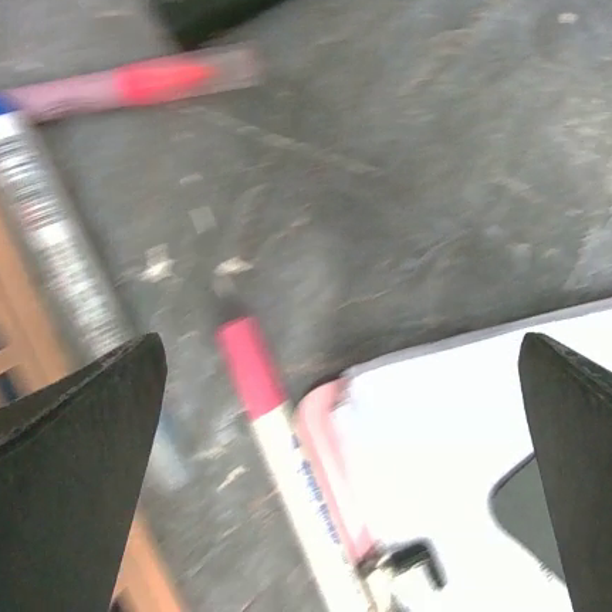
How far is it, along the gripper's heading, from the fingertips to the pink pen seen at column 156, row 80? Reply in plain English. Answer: Along the tool axis, the pink pen seen at column 156, row 80 sits beyond the tool tip by 0.076 metres.
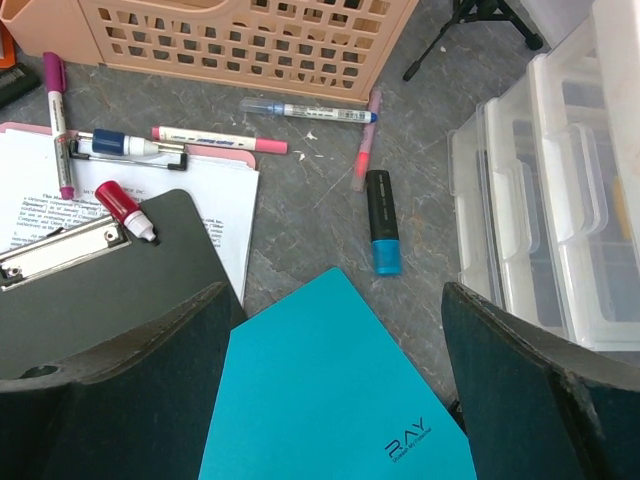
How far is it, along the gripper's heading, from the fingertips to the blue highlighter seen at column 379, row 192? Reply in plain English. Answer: Along the tool axis, the blue highlighter seen at column 379, row 192 sits beyond the tool tip by 0.223 metres.
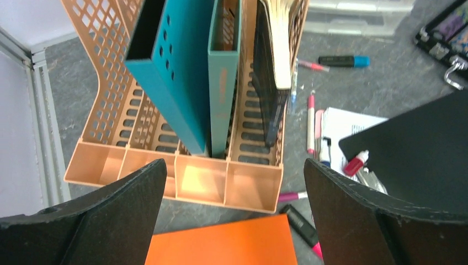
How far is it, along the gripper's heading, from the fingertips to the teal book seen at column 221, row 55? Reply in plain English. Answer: Along the tool axis, the teal book seen at column 221, row 55 sits beyond the tool tip by 0.065 metres.
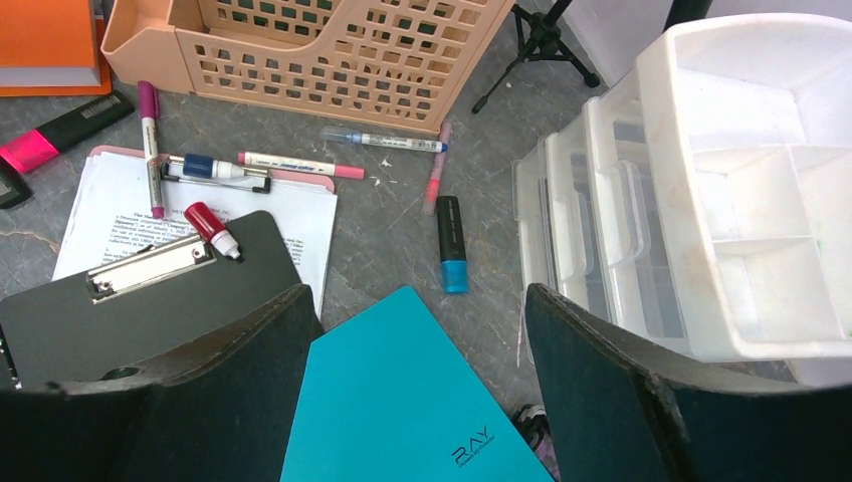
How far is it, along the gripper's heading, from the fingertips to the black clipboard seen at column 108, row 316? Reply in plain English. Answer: Along the tool axis, the black clipboard seen at column 108, row 316 sits beyond the tool tip by 0.094 metres.
